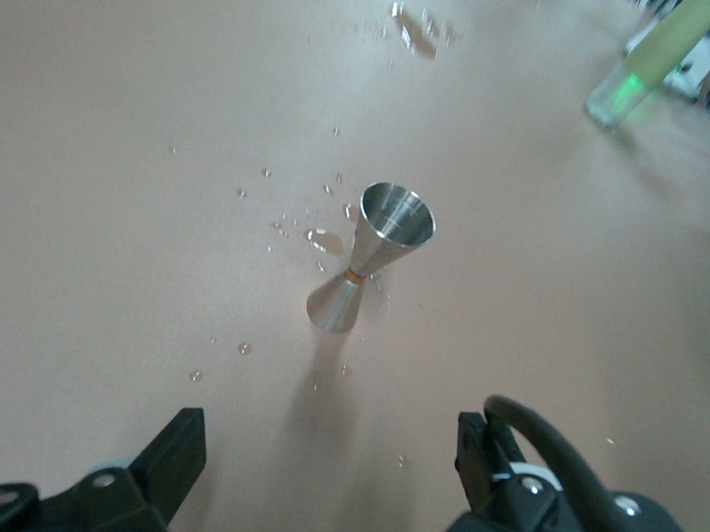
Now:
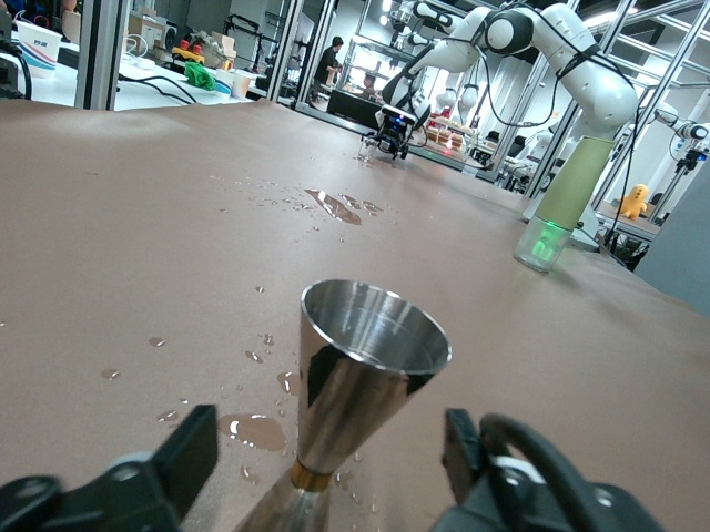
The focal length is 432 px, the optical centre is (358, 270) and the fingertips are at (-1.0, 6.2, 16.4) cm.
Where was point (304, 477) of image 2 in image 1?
[351, 275]
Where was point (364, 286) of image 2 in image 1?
[398, 187]
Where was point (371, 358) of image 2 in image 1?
[395, 225]
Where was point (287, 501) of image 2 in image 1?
[341, 285]
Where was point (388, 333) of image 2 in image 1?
[407, 214]
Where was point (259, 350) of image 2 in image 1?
[331, 186]
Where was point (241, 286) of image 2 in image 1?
[321, 127]
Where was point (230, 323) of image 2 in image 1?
[313, 160]
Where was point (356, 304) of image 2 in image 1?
[392, 195]
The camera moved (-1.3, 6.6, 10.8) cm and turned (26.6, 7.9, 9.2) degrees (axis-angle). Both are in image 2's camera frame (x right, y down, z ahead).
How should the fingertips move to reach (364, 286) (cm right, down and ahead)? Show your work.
In image 1: (398, 187)
Lens distortion: small
Without the rotation = (398, 187) rotated by (-26.6, -7.9, -9.2) degrees = (340, 390)
Shift in y = 390 - 286 = 104 px
Pixels from centre = 390 - 270 = 120 px
Depth = (focal length * move down - pixels from centre * move ahead) / shift = (432 * 6.6 - 120 * 10.8) / 104 = (2851.2 - 1296) / 104 = 1555.2 / 104 = 15.0 cm
Right of the camera = (x - centre x) * depth / focal length = (364 - 358) * 15.0 / 432 = 0.2 cm
Down from the camera = (y - centre y) * depth / focal length = (286 - 270) * 15.0 / 432 = 0.6 cm
Offset = (right, down, depth) - fingertips = (0.2, 0.6, 15.0) - (-1.0, 6.2, 16.4) = (1.2, -5.6, -1.4) cm
Is that point where the fingertips would close? no
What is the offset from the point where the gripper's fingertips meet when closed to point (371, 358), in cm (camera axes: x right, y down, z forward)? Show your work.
In image 1: (395, 225)
Lens distortion: small
Without the rotation = (395, 225) rotated by (-26.6, -7.9, -9.2) degrees = (344, 431)
Shift in y = 431 - 358 = 73 px
Pixels from centre = 431 - 270 = 161 px
Depth = (focal length * move down - pixels from centre * move ahead) / shift = (432 * 6.6 - 161 * 10.8) / 73 = (2851.2 - 1738.8) / 73 = 1112.4 / 73 = 15.2 cm
Right of the camera = (x - centre x) * depth / focal length = (371 - 358) * 15.2 / 432 = 0.5 cm
Down from the camera = (y - centre y) * depth / focal length = (358 - 270) * 15.2 / 432 = 3.1 cm
Offset = (right, down, depth) - fingertips = (0.5, 3.1, 15.2) - (-1.0, 6.2, 16.4) = (1.5, -3.1, -1.2) cm
Is that point where the fingertips would close? no
